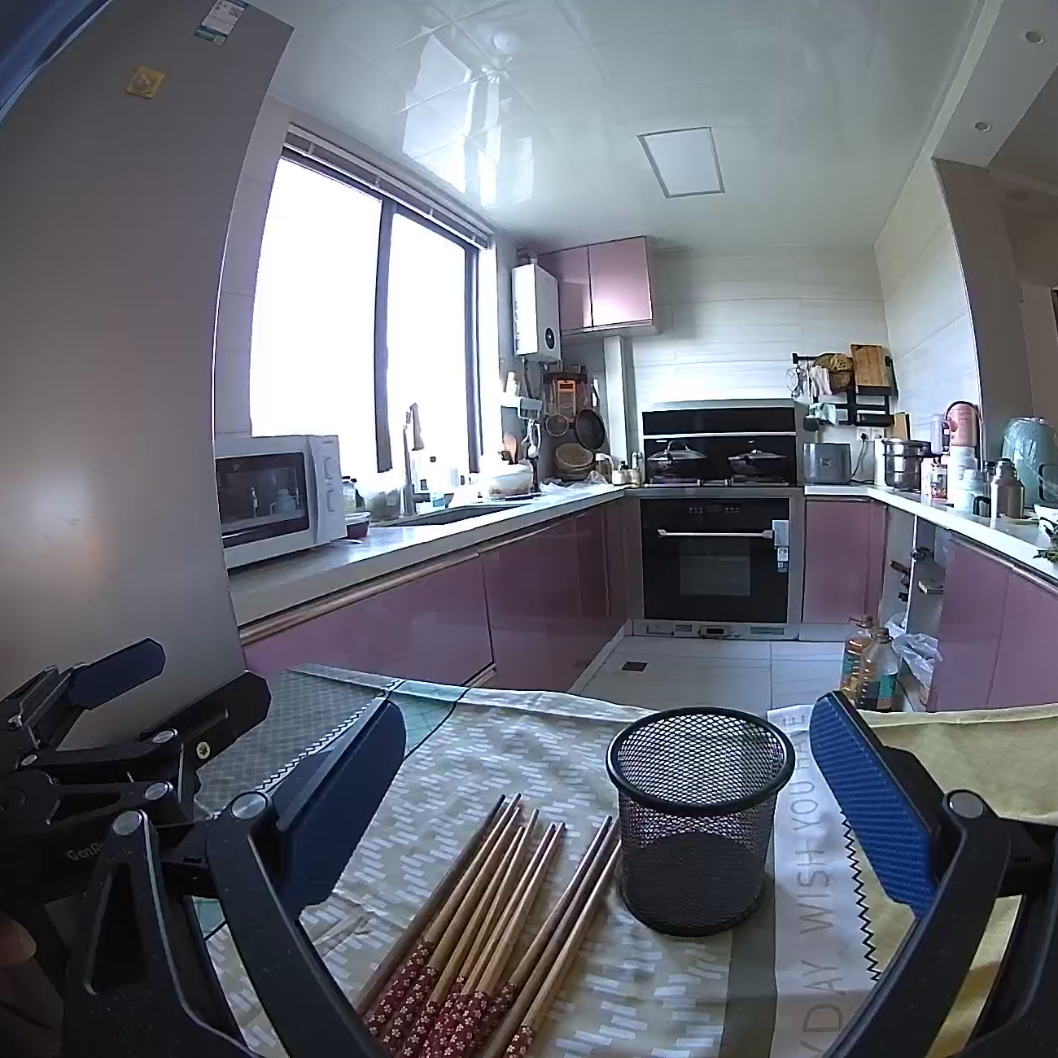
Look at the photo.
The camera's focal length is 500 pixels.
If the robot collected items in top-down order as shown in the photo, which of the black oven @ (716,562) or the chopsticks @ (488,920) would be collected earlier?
the black oven
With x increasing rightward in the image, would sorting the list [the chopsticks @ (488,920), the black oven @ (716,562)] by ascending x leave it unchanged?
yes
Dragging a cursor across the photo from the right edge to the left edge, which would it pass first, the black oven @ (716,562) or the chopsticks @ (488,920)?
the black oven
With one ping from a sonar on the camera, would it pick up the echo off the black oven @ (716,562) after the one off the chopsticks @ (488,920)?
yes
